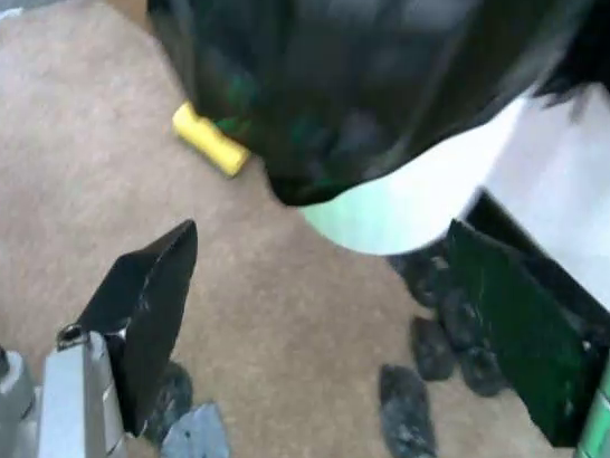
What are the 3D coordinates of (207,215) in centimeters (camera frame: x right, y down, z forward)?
(-13.4, -1.5, 48.8)

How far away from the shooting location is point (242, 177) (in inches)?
21.10

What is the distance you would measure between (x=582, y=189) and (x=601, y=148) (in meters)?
0.042

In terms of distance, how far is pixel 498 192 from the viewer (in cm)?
54.2

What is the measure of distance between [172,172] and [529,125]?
48.0cm

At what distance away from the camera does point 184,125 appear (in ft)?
1.708

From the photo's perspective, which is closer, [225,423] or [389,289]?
[225,423]

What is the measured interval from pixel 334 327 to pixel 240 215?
0.564 ft

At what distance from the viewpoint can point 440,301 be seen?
0.513 metres

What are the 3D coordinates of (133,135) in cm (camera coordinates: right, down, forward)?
(-25.3, -10.3, 51.7)

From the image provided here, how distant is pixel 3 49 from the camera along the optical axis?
1.710 feet

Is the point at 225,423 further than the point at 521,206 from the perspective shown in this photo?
No

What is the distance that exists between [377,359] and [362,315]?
0.045 meters

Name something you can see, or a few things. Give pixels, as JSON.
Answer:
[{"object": "bag", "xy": [354, 64]}]

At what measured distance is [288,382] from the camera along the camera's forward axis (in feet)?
1.359

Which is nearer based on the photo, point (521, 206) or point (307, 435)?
point (307, 435)

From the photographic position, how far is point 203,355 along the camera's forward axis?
397mm

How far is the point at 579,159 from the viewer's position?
0.455 m
